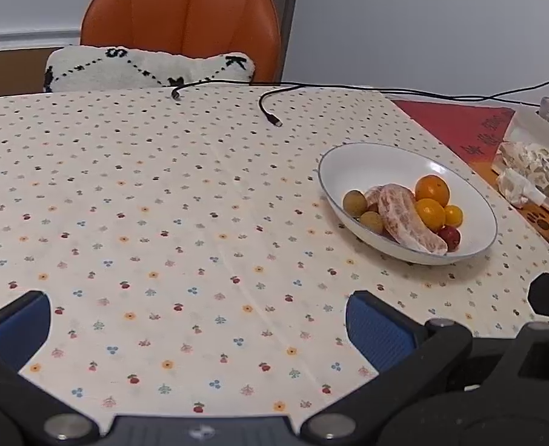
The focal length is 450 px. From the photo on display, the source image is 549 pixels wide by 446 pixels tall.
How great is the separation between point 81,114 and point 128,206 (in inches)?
8.57

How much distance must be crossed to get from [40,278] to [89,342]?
7.6 centimetres

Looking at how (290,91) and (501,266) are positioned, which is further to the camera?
(290,91)

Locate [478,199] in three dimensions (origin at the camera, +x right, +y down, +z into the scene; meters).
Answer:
(0.242, -0.024, 0.494)

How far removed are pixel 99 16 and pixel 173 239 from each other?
0.794 meters

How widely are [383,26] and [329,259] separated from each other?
129.6cm

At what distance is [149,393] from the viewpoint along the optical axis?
0.884ft

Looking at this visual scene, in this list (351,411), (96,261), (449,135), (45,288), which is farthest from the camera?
(449,135)

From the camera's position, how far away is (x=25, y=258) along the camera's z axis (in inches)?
13.07

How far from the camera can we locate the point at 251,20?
39.09 inches

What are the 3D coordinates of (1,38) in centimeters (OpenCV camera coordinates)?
(-107.1, -73.3, 144.9)

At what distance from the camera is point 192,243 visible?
0.396 m

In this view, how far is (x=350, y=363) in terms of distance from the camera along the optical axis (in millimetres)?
323

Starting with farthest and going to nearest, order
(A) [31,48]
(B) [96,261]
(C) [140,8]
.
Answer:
(A) [31,48]
(C) [140,8]
(B) [96,261]

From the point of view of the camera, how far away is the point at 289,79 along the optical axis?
205.5cm

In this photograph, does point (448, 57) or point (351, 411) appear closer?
point (351, 411)

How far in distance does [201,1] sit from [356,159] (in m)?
0.723

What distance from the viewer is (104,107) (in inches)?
22.84

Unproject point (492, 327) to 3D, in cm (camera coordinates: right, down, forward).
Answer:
(20.8, 9.9, 38.2)

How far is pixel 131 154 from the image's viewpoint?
19.37 inches

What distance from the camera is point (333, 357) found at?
1.067 feet

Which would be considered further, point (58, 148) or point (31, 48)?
point (31, 48)

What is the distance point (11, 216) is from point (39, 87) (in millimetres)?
1464
